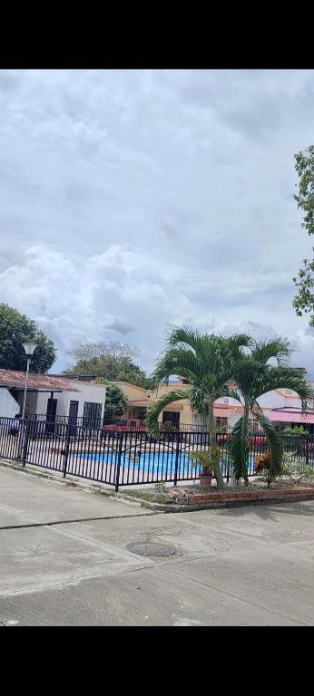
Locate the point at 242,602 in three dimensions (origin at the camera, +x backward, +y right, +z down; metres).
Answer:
(-4.71, 0.77, 2.29)

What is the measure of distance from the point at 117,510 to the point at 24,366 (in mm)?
36376

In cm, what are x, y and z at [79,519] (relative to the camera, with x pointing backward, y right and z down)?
(-784, -116, 257)

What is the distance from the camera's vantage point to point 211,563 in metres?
6.04

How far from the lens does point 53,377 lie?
29953mm

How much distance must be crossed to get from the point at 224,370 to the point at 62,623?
7490 millimetres

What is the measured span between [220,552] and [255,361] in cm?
504

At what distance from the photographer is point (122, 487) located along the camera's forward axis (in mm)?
10859

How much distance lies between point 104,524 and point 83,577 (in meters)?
2.63

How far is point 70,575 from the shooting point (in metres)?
5.18

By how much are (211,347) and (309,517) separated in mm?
3803

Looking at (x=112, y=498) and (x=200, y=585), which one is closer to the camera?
(x=200, y=585)

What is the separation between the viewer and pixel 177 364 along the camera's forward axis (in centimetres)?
1099

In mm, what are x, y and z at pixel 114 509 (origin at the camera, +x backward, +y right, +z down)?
(-8812, -710, 2726)

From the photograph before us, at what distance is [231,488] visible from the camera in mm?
11016

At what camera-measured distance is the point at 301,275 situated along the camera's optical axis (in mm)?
11898

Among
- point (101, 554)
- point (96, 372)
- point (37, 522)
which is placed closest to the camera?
point (101, 554)

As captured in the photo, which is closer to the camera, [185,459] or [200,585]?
[200,585]

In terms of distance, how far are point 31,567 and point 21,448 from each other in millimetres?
8795

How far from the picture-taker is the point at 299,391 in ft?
36.1

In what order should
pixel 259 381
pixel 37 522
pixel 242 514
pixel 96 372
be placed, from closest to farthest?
1. pixel 37 522
2. pixel 242 514
3. pixel 259 381
4. pixel 96 372

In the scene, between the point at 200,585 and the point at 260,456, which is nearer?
the point at 200,585

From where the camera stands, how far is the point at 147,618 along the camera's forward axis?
416 cm
